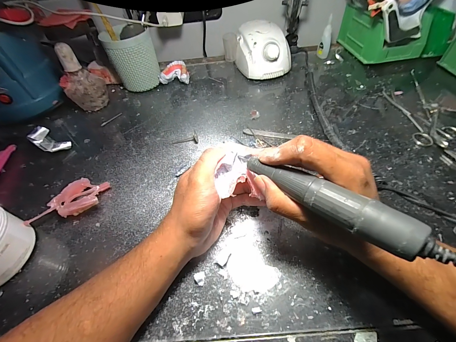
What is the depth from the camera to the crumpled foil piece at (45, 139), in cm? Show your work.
Opposite edges: (34, 129), (69, 149)
Real size across the line of sight: about 7.3 cm
Size in pixels = sqrt((69 - 34)^2 + (149 - 129)^2) = 40 px
Focal length: about 220 px
Distance from the camera = focal length * real size / size in pixels = 220 * 7.3 / 40 = 40.1 cm
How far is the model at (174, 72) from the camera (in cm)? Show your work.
Opposite edges: (158, 76), (189, 76)
Real size across the line of sight: about 7.2 cm
Size in pixels = 189 - 158 = 31 px
Distance from the camera = focal length * real size / size in pixels = 220 * 7.2 / 31 = 51.1 cm
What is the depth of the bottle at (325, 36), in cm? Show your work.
Opposite edges: (332, 13), (320, 59)
Real size across the line of sight: about 10.8 cm
Size in pixels = sqrt((332 - 320)^2 + (59 - 13)^2) = 48 px
Distance from the camera = focal length * real size / size in pixels = 220 * 10.8 / 48 = 49.5 cm
